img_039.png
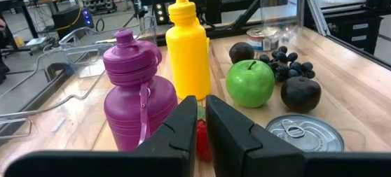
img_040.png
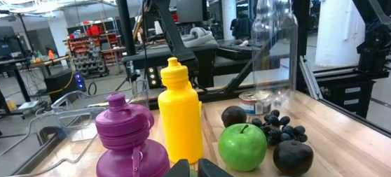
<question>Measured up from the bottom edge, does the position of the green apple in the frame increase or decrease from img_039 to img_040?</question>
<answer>decrease</answer>
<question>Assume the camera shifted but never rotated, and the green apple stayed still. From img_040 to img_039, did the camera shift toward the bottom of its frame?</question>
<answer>yes</answer>
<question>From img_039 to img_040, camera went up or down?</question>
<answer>up</answer>
